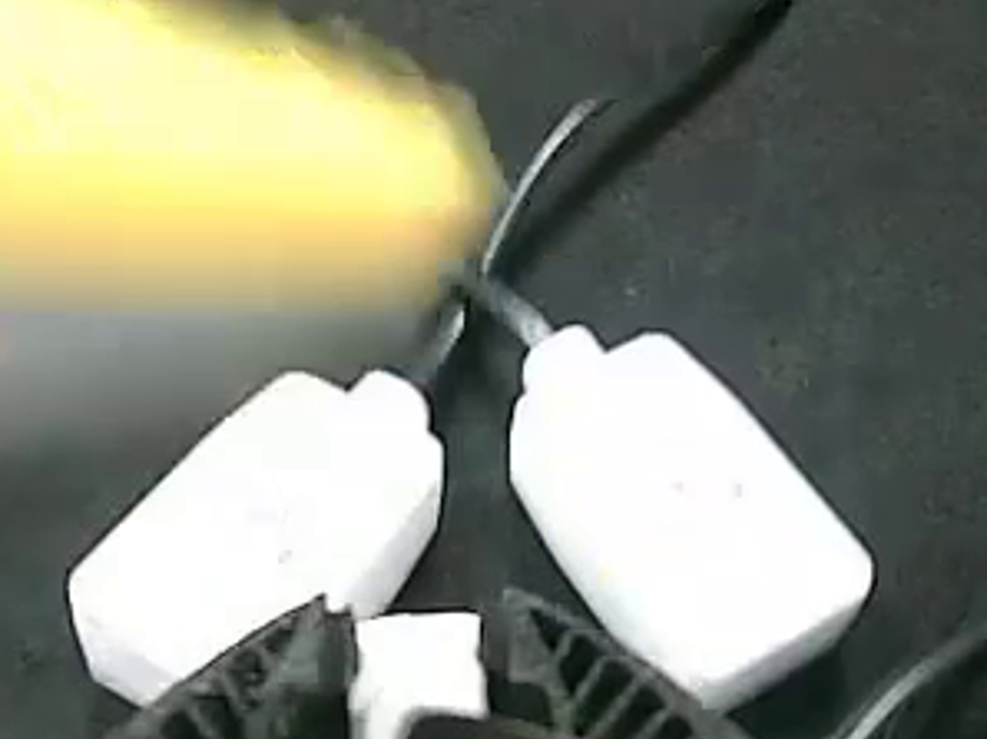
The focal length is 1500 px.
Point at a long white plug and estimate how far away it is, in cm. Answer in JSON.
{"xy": [690, 502], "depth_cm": 19.9}
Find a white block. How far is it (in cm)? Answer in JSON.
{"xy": [266, 531], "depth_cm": 19.5}
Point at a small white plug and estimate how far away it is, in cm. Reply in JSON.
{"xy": [415, 707], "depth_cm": 12.0}
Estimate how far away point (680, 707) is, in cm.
11.3
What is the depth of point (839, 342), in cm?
24.1
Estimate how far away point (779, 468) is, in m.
0.203
